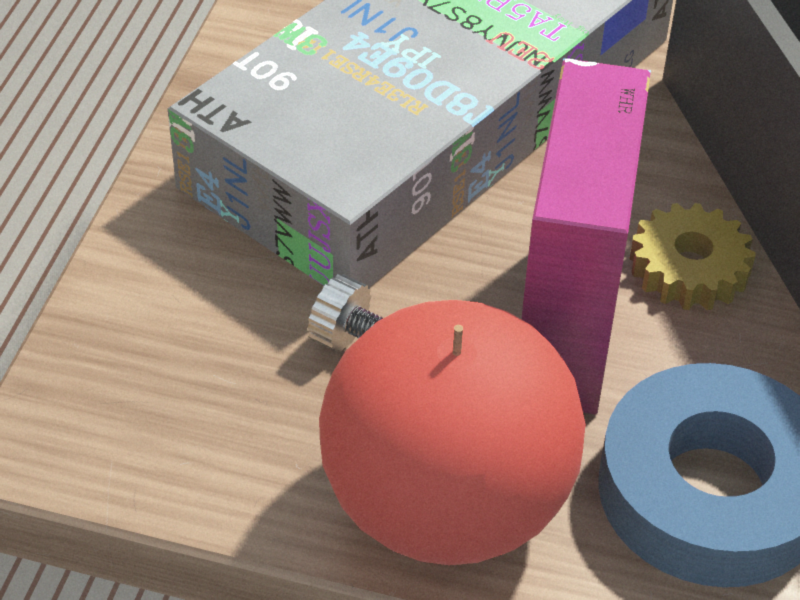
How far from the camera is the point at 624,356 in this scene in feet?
1.853

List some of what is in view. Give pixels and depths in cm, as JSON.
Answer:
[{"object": "box", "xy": [585, 216], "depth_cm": 48.9}]

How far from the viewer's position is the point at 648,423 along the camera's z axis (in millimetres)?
522

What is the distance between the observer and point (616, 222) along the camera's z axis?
0.488m

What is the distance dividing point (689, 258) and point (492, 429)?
0.528 feet

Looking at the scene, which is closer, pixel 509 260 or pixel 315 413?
pixel 315 413

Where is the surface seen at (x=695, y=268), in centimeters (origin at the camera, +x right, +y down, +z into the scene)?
(10.0, -1.1, 57.8)

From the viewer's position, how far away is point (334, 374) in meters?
0.491

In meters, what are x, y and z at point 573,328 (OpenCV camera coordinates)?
(0.053, 0.009, 0.519)

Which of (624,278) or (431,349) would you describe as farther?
(624,278)

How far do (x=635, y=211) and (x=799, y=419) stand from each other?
116 millimetres

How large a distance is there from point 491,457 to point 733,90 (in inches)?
7.87

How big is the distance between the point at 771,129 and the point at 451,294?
4.74 inches

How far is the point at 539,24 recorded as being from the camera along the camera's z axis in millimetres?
618

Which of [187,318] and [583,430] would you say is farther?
[187,318]

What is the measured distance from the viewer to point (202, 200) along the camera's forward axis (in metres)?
0.605

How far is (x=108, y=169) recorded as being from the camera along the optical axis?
71.90 inches

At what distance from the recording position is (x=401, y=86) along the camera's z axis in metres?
0.593
